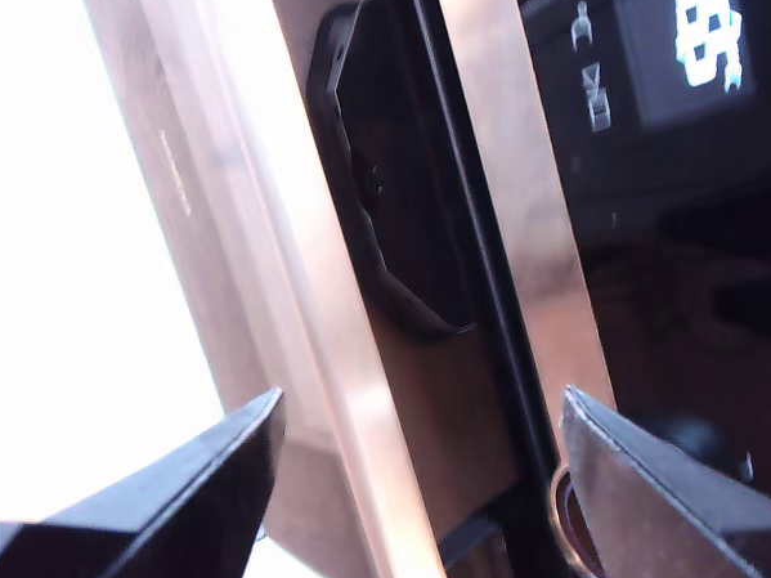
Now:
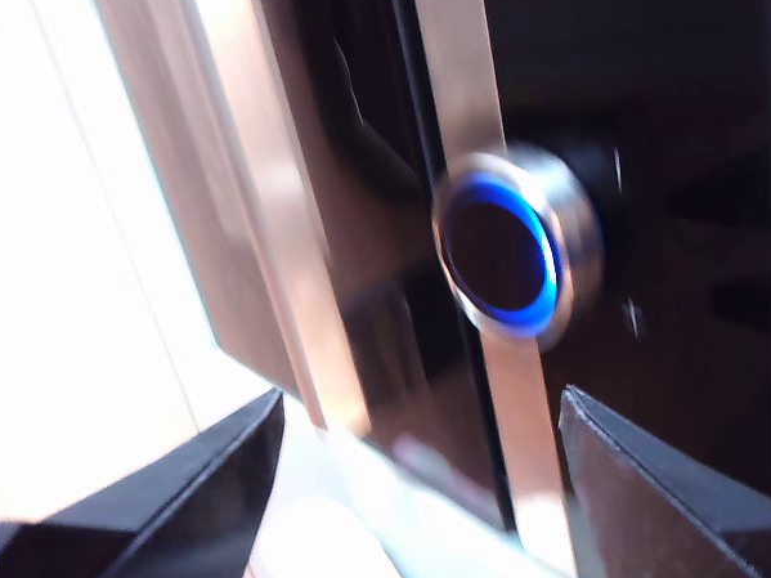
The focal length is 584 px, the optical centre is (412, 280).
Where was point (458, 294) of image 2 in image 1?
[582, 568]
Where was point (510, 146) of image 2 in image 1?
hidden
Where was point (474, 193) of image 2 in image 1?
hidden
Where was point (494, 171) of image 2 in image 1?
hidden
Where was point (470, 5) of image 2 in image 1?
[572, 308]
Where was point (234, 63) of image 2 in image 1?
[345, 349]
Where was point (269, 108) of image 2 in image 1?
[376, 383]
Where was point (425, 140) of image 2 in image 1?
[526, 405]
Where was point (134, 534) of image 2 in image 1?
on the gripper
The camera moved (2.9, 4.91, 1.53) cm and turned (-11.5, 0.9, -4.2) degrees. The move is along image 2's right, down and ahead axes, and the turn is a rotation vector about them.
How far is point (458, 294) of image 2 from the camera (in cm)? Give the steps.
In image 1: (582, 568)
Lens distortion: small
Corrected for the turn = (582, 568) rotated by (11.5, -0.9, 4.2) degrees = (544, 443)
Parallax in y = 443 − 294 = 149 px
Pixels from centre = 443 − 280 = 163 px
Depth = (focal length × move down − pixels from centre × move ahead) ÷ parallax = (584 × 4.91 − 163 × 1.53) ÷ 149 = (2867.44 − 249.39) ÷ 149 = 2618.05 ÷ 149 = 17.6 cm
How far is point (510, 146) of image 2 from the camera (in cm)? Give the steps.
In image 1: hidden, so can't triangulate
Depth ≈ 16.0 cm
